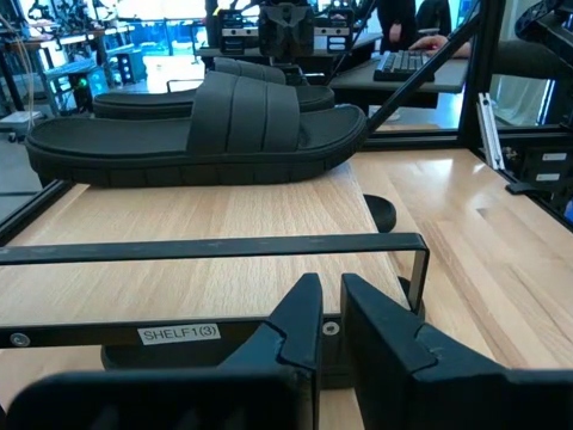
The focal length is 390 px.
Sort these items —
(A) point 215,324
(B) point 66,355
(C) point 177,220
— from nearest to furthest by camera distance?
(A) point 215,324, (C) point 177,220, (B) point 66,355

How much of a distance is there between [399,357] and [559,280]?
0.426m

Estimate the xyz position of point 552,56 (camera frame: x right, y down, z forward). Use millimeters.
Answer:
(518, -308, 738)

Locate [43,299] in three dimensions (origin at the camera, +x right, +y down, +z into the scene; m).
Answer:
(-0.111, 0.039, 0.178)

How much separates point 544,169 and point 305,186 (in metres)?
0.679

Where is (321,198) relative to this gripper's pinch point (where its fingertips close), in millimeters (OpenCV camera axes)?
(12, -31, 160)

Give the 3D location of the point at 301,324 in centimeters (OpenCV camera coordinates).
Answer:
(0.3, 2.1, 7.3)

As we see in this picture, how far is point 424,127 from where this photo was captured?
824 millimetres

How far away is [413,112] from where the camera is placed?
0.984 m

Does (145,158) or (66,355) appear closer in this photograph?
(145,158)

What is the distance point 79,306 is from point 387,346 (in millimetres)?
153

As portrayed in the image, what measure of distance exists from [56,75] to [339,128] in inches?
159.48

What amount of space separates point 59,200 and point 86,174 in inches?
12.97

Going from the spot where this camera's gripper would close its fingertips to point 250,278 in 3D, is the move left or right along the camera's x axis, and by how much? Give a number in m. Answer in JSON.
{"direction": "left", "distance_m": 0.029}

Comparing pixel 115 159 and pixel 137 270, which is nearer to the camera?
pixel 137 270

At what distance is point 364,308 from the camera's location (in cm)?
8.1

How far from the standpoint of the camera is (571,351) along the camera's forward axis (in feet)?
1.025

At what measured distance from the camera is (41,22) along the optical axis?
11.895ft

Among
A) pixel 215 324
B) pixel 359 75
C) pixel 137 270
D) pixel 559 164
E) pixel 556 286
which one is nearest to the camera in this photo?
pixel 215 324

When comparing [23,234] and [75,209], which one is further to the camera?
[23,234]

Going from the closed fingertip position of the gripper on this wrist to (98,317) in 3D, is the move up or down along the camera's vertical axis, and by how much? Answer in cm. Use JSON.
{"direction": "down", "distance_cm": 2.4}

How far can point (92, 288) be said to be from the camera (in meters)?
0.183

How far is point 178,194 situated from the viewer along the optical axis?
28.3cm

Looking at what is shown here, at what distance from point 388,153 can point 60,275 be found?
0.645 meters

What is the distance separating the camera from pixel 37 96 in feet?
11.989

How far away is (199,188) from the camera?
290 mm

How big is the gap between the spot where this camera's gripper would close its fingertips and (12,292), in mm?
161
